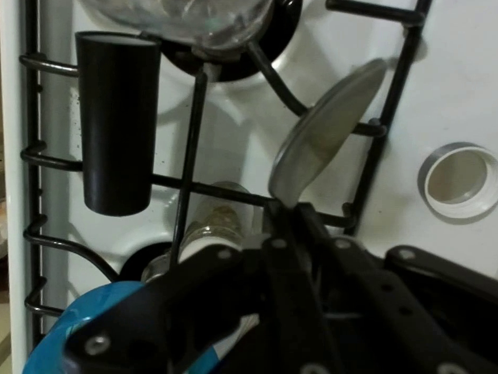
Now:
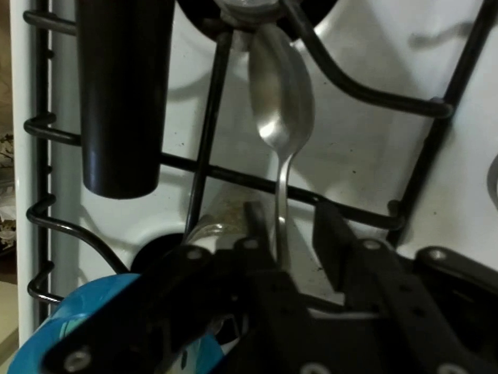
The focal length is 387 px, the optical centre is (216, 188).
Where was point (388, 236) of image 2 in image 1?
[344, 232]
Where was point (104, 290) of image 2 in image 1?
[103, 296]
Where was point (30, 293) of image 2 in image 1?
[27, 307]
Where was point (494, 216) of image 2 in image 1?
[425, 211]
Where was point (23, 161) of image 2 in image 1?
[15, 186]
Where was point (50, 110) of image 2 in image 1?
[40, 138]
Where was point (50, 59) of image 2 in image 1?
[39, 93]
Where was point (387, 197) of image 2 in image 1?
[341, 201]
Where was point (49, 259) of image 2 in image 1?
[41, 274]
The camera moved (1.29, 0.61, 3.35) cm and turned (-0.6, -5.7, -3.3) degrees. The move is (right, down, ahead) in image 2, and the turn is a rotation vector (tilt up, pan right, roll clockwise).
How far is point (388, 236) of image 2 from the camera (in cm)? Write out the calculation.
In image 1: (344, 232)
Lens distortion: small
Without the rotation = (344, 232) rotated by (0.6, 5.7, 3.3) degrees = (385, 238)
Shift in x = 385 - 388 = -3 px, too small to triangulate
Depth ≈ 22.1 cm
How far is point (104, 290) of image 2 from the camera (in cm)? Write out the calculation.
In image 1: (103, 296)
Lens distortion: small
Without the rotation = (103, 296) rotated by (0.6, 5.7, 3.3) degrees = (138, 284)
Shift in x = 138 - 104 = 34 px
Pixels from centre = 138 - 216 = -78 px
Depth = (focal length · move right - pixels from centre · move ahead) / shift = (387 · 1.29 - (-78) · 3.35) / 34 = (499.23 - (-261.3)) / 34 = 760.53 / 34 = 22.4 cm
